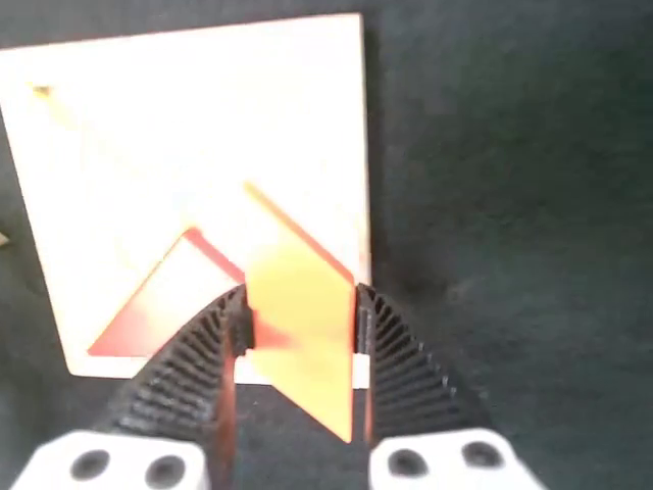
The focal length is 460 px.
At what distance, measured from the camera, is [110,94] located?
153 millimetres

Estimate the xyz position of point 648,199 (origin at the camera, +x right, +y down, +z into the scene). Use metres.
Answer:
(0.100, -0.012, 0.142)

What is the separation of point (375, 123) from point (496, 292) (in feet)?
0.234

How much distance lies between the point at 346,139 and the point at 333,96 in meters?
0.013

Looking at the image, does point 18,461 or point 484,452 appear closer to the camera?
point 484,452

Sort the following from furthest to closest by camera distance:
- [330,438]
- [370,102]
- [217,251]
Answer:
1. [330,438]
2. [217,251]
3. [370,102]

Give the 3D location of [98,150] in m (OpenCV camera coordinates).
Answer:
(-0.076, -0.030, 0.160)

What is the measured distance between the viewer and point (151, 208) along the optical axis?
163 mm

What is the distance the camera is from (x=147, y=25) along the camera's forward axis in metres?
0.147

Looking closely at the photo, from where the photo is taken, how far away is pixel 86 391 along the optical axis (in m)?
0.198

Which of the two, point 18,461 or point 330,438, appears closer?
point 330,438

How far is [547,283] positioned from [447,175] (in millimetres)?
50

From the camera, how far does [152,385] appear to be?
3.61 inches

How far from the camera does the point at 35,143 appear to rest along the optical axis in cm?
16.2

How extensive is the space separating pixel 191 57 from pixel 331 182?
0.058 metres

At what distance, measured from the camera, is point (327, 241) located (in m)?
0.158

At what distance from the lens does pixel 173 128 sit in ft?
0.504

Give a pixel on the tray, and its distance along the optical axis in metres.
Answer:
(205,132), 0.153 metres
